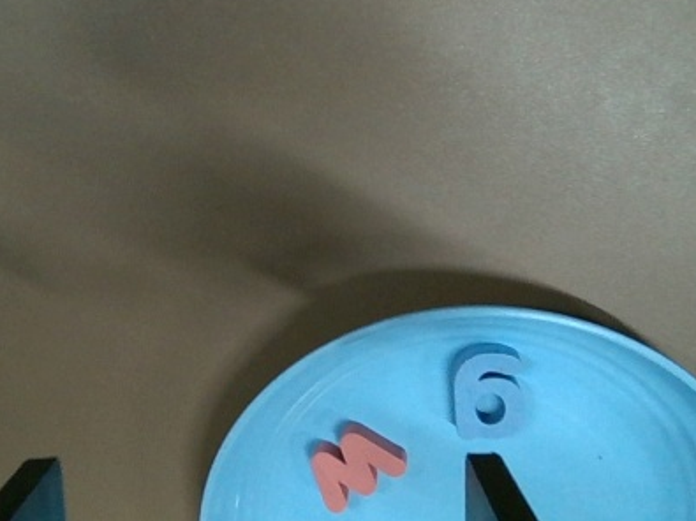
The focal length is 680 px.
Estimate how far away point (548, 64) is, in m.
0.211
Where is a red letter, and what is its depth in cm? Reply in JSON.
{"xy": [358, 463], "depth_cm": 24.5}
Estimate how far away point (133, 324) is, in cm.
25.2
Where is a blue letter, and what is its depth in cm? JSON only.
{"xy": [487, 391], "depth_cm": 23.1}
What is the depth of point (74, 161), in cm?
23.8
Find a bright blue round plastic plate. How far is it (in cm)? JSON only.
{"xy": [659, 497], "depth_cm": 24.0}
